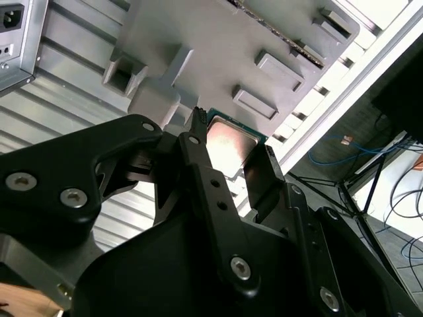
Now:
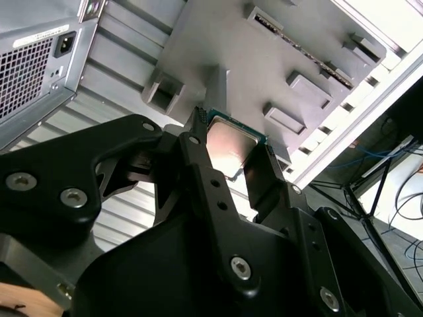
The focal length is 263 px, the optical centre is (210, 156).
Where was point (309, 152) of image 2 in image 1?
[285, 139]
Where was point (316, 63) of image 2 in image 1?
[284, 41]
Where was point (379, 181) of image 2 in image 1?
[372, 178]
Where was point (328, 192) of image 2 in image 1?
[322, 190]
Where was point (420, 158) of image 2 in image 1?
[414, 154]
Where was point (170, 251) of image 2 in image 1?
on the gripper
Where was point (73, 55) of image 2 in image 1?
[25, 34]
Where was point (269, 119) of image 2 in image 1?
[238, 102]
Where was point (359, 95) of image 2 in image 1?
[333, 77]
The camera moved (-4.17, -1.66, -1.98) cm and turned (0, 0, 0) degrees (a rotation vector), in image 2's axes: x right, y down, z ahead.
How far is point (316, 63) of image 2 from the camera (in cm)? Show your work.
Match in image 1: (284, 41)
Lens distortion: small
With the camera's turn undone = (284, 41) rotated by (0, 0, 0) degrees = (284, 41)
Shift in x = 284 - 316 = -32 px
Pixels from centre = 284 - 210 = 74 px
Depth = (focal length * move right - pixels from centre * move ahead) / shift = (263 * (-4.17) - 74 * (-1.98)) / (-32) = (-1096.71 - (-146.52)) / (-32) = -950.19 / (-32) = 29.7 cm
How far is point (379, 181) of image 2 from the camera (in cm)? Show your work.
Match in image 1: (372, 178)
Lens distortion: small
With the camera's turn undone = (372, 178) rotated by (0, 0, 0) degrees = (372, 178)
Shift in x = 372 - 379 = -7 px, too small to triangulate
Depth: about 129.6 cm
